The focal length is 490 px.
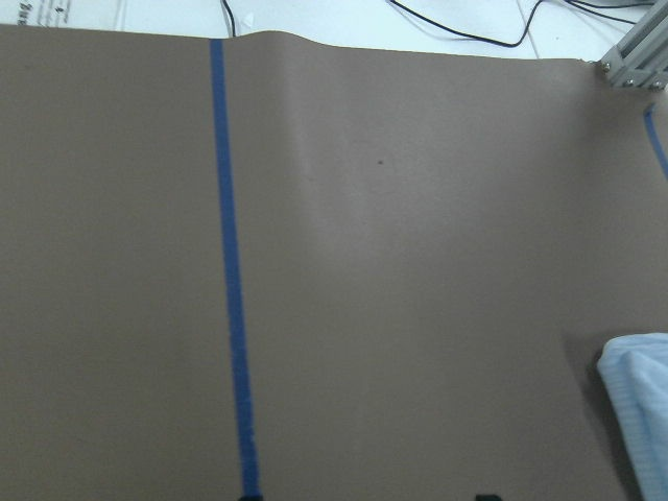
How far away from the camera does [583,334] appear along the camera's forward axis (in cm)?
35.9

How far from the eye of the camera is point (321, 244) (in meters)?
0.344

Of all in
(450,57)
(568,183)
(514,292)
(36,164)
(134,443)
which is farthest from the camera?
(450,57)

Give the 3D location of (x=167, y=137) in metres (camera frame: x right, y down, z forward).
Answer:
(-0.121, -0.084, 0.351)

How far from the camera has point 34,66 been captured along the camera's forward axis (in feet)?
1.149

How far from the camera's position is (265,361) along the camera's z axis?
30.4 centimetres

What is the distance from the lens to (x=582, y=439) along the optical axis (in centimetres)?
32.7

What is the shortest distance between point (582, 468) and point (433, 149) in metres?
0.254

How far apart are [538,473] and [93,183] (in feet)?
1.145

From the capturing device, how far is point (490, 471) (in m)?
0.307

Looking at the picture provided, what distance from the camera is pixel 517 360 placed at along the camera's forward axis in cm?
34.0

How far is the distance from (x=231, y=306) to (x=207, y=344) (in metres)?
0.029

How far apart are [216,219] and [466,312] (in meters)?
0.187

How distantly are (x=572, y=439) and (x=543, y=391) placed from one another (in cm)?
3.5

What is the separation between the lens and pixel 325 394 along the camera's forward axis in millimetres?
304

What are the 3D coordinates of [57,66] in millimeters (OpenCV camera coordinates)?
(-203, -137, 355)

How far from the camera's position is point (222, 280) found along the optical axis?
12.55 inches

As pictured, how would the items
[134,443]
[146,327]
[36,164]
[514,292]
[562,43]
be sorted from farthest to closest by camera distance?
1. [562,43]
2. [514,292]
3. [36,164]
4. [146,327]
5. [134,443]

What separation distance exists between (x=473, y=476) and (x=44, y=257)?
11.81 inches

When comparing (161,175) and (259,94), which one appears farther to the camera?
(259,94)

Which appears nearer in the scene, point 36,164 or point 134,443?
point 134,443

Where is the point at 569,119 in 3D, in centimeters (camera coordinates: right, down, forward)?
(21.4, -12.2, 44.3)
